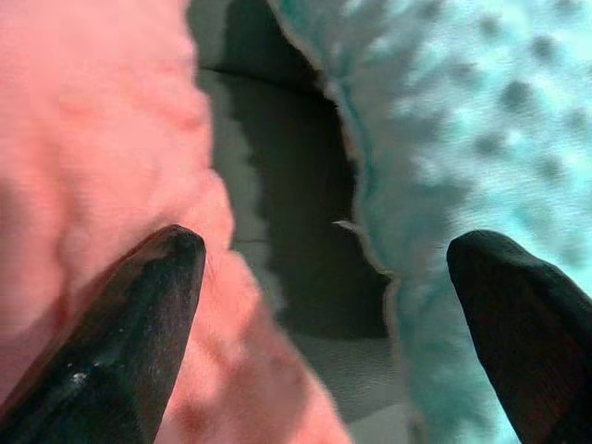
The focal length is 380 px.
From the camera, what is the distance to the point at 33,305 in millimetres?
86

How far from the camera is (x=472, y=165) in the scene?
13.3 cm

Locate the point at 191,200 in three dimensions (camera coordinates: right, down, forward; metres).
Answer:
(-0.032, -0.006, 0.115)

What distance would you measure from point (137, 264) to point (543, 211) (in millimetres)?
124

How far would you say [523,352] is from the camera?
0.074 m

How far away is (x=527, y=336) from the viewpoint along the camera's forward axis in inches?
2.86

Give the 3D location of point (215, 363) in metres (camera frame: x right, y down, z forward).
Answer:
(-0.023, 0.042, 0.109)

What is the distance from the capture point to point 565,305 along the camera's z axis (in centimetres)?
6.6

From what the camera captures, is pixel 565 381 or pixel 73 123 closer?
pixel 565 381

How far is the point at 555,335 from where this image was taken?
65 mm

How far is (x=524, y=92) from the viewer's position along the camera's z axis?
0.136 m

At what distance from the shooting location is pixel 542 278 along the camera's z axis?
0.072m

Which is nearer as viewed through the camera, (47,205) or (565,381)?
(565,381)

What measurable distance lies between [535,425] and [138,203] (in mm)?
100

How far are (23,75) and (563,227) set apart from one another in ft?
0.529

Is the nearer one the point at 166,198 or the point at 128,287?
the point at 128,287

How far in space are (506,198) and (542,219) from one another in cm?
1.3

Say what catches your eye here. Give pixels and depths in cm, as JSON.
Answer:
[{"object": "pink pillow", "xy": [103, 139], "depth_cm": 10.5}, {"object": "teal pillow", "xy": [462, 139], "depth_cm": 13.5}]
